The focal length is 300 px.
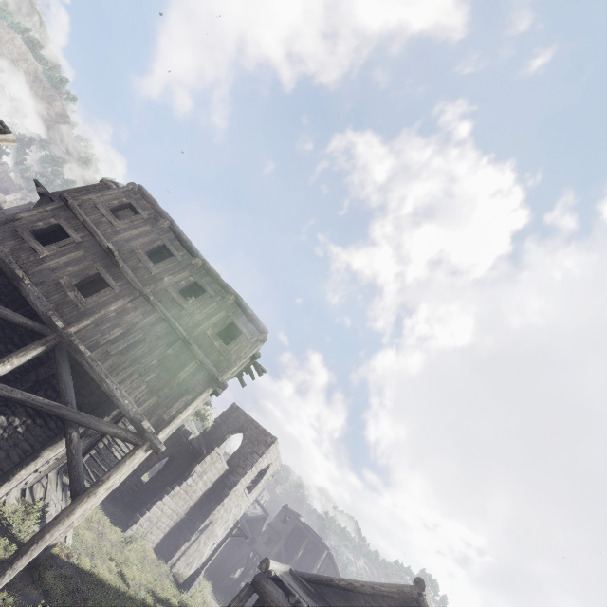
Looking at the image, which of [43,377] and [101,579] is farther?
[101,579]

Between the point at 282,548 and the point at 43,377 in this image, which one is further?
the point at 282,548

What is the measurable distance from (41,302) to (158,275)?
3789 millimetres

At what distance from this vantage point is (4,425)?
10.2 m

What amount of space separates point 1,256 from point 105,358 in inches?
188

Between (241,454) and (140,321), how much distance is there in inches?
786

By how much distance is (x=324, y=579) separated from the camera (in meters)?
12.3

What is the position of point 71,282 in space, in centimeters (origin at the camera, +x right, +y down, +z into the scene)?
(-820, -75, 1073)

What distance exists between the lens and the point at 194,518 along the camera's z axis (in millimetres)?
23266

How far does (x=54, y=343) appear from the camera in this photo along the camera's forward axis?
32.4ft

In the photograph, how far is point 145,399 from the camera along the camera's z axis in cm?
1041

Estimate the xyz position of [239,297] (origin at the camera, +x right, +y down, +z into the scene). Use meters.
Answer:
(-2.84, -0.27, 13.48)

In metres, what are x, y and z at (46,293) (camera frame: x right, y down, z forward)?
(-8.74, -0.34, 10.34)

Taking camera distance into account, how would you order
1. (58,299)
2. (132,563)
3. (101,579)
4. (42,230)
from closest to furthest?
(58,299), (42,230), (101,579), (132,563)

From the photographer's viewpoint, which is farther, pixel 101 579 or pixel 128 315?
pixel 101 579

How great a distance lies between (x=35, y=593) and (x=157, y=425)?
5.10 meters

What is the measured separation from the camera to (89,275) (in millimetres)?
11141

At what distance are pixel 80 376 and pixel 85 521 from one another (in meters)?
9.40

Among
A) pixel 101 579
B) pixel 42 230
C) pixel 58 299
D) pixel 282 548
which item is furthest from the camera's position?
pixel 282 548

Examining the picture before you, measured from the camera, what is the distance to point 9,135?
4.22 meters

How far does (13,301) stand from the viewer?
11.6 metres

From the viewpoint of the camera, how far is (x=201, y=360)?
11.6 m

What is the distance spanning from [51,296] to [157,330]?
3.53 metres
